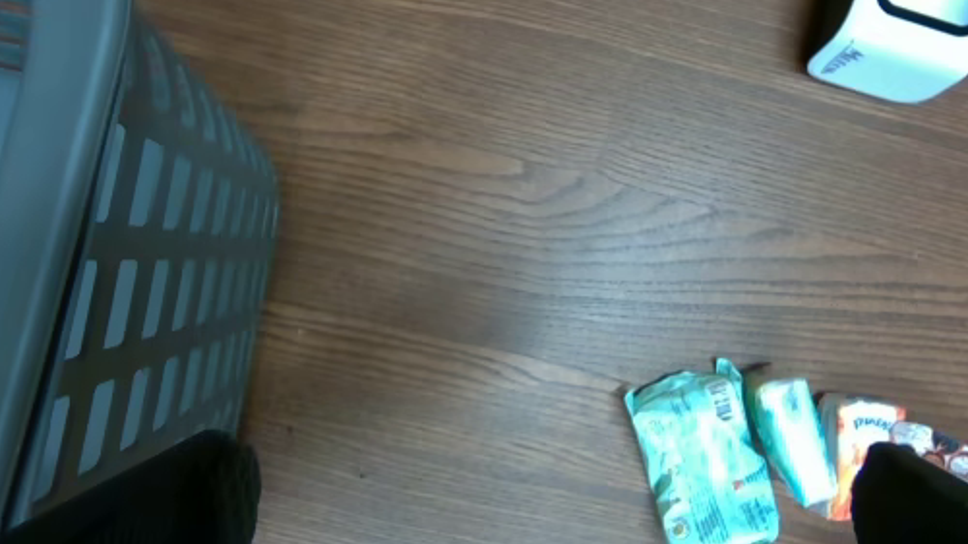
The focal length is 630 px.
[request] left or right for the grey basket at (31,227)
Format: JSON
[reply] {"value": "left"}
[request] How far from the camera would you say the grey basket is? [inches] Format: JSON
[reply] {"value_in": 4.7}
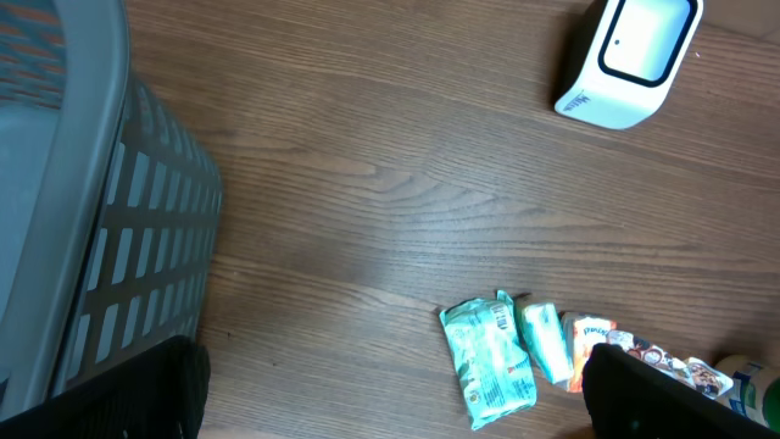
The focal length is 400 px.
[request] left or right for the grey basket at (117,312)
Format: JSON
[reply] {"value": "left"}
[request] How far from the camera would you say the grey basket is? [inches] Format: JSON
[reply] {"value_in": 7.3}
